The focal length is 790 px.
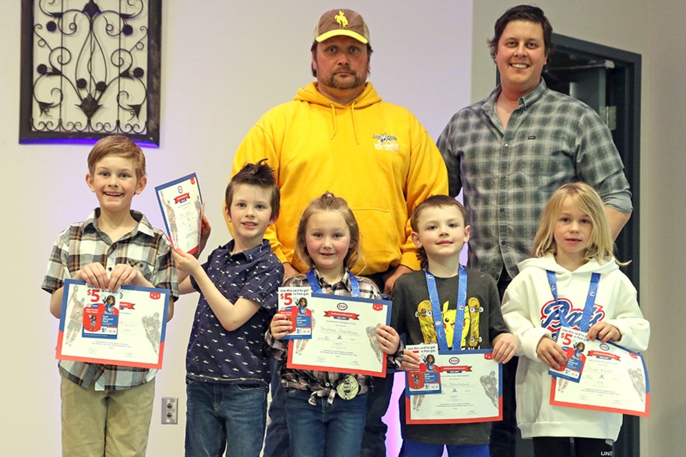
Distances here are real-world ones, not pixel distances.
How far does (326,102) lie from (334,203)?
590 mm

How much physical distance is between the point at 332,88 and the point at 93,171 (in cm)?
97

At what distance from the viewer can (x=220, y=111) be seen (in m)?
3.78

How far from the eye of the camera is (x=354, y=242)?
8.79 ft

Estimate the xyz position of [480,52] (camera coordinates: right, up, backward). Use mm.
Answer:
(722, 924, -4137)

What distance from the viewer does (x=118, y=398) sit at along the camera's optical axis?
259 centimetres

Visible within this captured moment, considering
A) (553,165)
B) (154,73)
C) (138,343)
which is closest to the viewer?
(138,343)

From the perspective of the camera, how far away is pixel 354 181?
2.96 meters

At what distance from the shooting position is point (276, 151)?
9.88ft

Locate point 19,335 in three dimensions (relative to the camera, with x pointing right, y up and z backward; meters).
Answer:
(-1.47, -0.49, -3.59)

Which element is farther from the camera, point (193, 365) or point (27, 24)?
point (27, 24)

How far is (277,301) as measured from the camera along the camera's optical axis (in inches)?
102

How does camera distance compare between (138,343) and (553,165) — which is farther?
(553,165)

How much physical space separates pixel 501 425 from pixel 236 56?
2.08 m

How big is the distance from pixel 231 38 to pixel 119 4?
1.73ft

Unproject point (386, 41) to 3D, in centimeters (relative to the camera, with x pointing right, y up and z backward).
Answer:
(22, 95, -400)

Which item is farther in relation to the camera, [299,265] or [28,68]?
[28,68]

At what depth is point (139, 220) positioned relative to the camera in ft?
8.89

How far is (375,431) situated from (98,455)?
3.31 ft

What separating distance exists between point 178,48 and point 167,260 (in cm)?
140

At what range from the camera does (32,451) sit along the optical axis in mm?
3598

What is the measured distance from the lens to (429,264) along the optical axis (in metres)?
2.75

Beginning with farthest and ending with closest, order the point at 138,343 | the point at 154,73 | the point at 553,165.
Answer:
the point at 154,73, the point at 553,165, the point at 138,343
